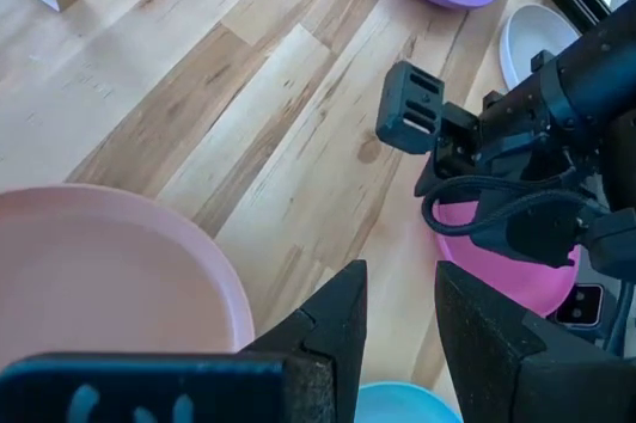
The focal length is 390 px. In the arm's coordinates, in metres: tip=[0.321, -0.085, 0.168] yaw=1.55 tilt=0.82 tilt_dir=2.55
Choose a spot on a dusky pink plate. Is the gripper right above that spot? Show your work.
Dusky pink plate: at (106, 293)
Going straight down, the gripper lands at: (252, 311)
Offset right in the image ≈ -0.083 m
Offset up in the image ≈ 0.008 m
Image right, in the arm's axes = (cos(yaw), sin(yaw)) = (cos(1.55), sin(1.55)) = (0.021, 1.000)
Image up, in the arm's axes = (-sin(yaw), cos(yaw)) = (-1.000, 0.021)
Move = offset right × image right + offset up × image up = -0.083 × (0.021, 1.000) + 0.008 × (-1.000, 0.021) = (-0.010, -0.083) m
Target = tip + move = (0.321, -0.085) + (-0.010, -0.083) = (0.311, -0.168) m
Distance to move = √((-0.010)² + (-0.083)²) = 0.084 m
Lined up (within 0.02 m)? 0.084 ≥ 0.02, so no
